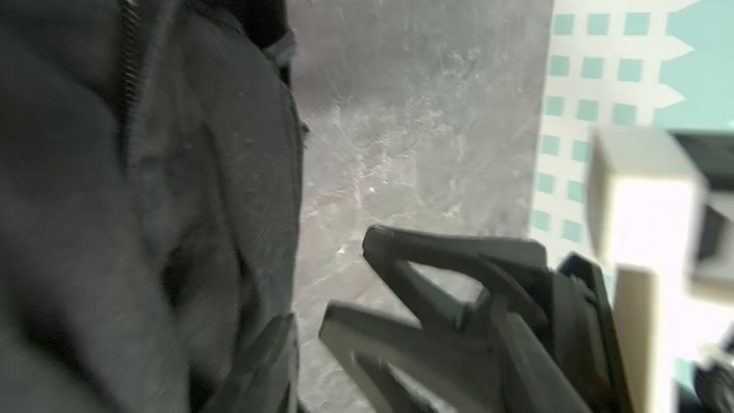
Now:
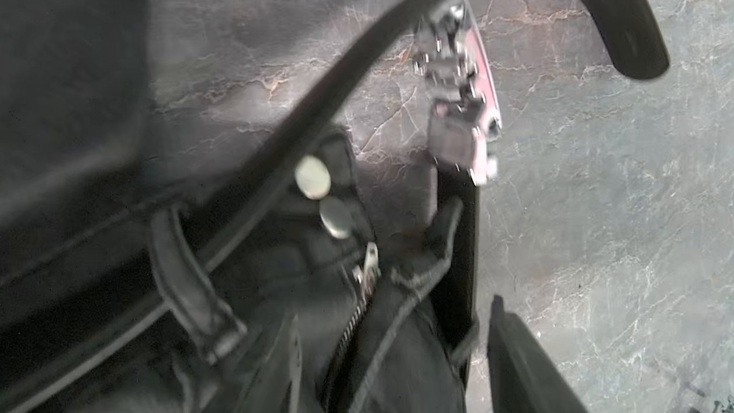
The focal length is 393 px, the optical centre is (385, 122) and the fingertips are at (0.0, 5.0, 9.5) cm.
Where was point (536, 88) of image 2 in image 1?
out of view
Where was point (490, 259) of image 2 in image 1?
[321, 117]
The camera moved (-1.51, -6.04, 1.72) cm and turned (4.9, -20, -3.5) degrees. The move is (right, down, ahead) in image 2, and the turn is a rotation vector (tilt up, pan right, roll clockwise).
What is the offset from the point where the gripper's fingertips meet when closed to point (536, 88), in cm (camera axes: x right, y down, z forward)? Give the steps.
In image 1: out of view, so can't triangulate
Depth ≈ 24.8 cm
Right of the camera = (x - centre x) · depth / focal length = (536 - 385) · 24.8 / 393 = 9.5 cm
Down from the camera = (y - centre y) · depth / focal length = (88 - 122) · 24.8 / 393 = -2.1 cm
Offset = (right, down, depth) - fingertips = (9.5, -2.1, 24.8) - (0.0, 5.0, 9.5) = (9.5, -7.1, 15.3) cm
Would closing now pinch that exact spot? no
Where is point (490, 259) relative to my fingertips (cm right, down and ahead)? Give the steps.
In image 1: (321, 117)
Lens distortion: small, but non-square pixels can throw off triangulation
Depth ≈ 24.6 cm
Right of the camera ≈ 6.6 cm
Down from the camera ≈ 8.0 cm
Offset = (right, down, depth) - fingertips = (6.6, 8.0, 24.6) - (0.0, 5.0, 9.5) = (6.6, 3.0, 15.1) cm
Would closing now pinch that exact spot? no
